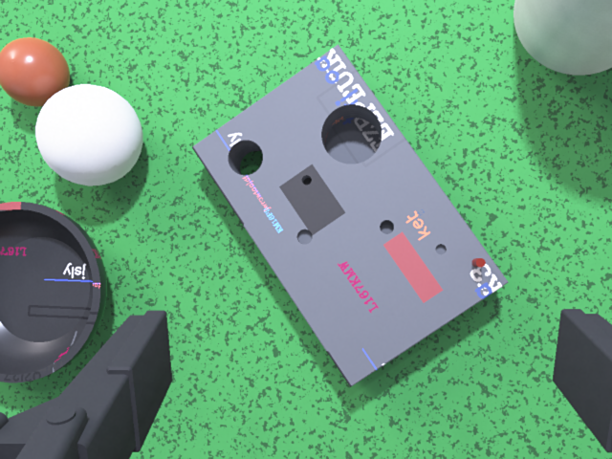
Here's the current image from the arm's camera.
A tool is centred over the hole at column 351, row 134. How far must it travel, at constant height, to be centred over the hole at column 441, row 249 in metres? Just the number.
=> 0.078
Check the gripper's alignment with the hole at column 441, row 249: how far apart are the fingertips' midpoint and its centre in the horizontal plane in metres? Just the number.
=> 0.049
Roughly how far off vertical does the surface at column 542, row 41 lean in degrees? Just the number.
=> 6
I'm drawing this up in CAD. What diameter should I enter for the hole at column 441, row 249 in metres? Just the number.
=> 0.006
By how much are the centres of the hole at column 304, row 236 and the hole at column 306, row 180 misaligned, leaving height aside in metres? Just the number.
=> 0.031
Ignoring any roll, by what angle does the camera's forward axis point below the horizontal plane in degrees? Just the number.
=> 83
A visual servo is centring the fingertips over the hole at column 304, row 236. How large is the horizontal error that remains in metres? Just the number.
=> 0.048
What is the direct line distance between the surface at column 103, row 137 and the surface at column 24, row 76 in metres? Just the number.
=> 0.068
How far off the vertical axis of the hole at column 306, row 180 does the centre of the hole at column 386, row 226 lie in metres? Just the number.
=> 0.050
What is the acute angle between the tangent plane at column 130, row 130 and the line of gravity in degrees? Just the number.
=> 16
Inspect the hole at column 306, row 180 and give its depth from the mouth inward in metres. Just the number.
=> 0.009
